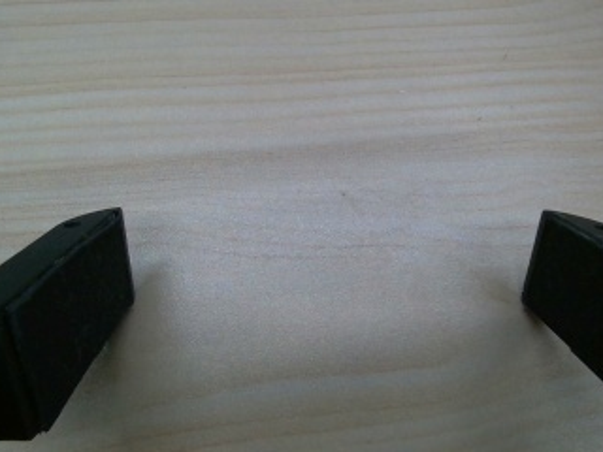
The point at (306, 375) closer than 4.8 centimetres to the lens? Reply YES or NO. NO.
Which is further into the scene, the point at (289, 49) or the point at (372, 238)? Comparing how far the point at (289, 49) and the point at (372, 238) are from the camera, the farther is the point at (289, 49).
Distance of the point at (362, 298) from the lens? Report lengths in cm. In this image, the depth of the point at (362, 298) is roughly 11.1 centimetres.
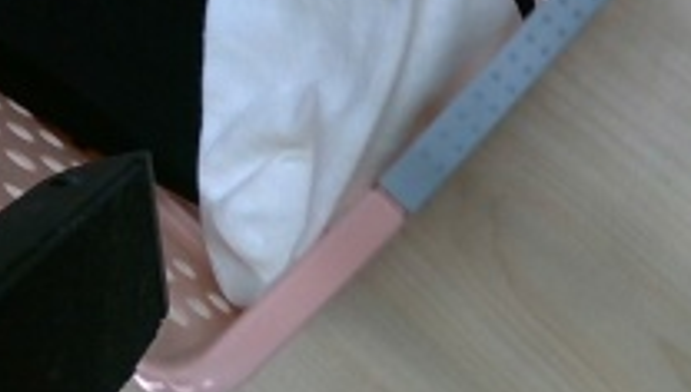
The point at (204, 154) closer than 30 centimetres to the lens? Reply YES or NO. YES.
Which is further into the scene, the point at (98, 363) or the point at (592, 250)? Comparing how far the point at (98, 363) and the point at (592, 250) are from the camera, the farther is the point at (592, 250).
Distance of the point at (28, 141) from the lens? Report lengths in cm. In this image, the depth of the point at (28, 141) is roughly 22.4 centimetres.
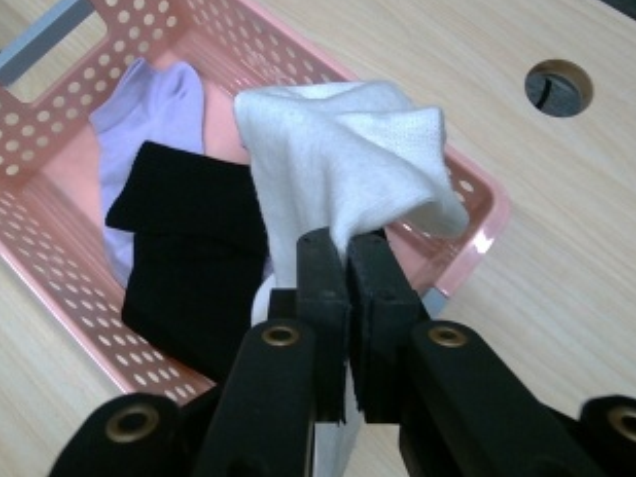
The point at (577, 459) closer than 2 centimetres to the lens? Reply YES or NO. NO.
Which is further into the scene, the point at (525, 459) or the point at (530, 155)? Comparing how far the point at (525, 459) and the point at (530, 155) are from the camera, the farther is the point at (530, 155).
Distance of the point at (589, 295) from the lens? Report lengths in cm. In this image, the depth of the point at (589, 295) is roughly 30.5 centimetres.
